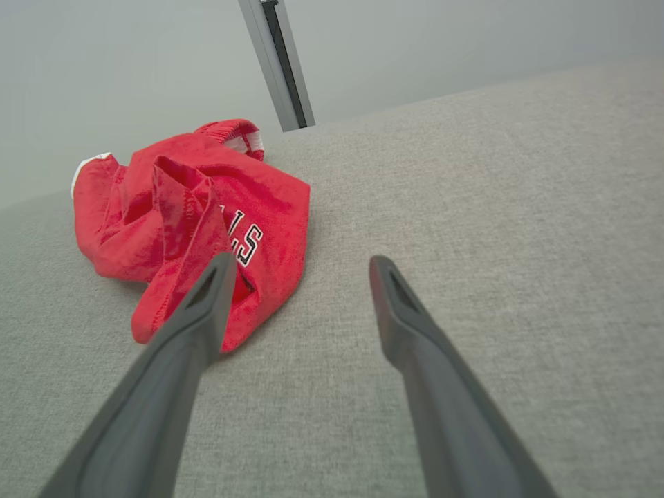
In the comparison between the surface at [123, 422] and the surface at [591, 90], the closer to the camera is the surface at [123, 422].
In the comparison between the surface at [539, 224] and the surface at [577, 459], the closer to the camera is the surface at [577, 459].
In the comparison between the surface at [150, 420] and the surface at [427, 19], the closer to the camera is the surface at [150, 420].
